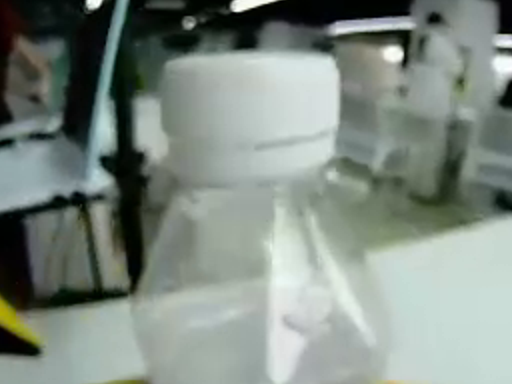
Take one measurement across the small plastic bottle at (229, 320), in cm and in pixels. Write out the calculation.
Actual size: about 4.9 cm
Opposite edges: (138, 338), (374, 294)
Size in the image = sqrt((374 - 138)^2 + (338 - 294)^2) = 240 px
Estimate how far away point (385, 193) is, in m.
3.165
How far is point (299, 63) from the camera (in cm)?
6.6
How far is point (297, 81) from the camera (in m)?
0.067
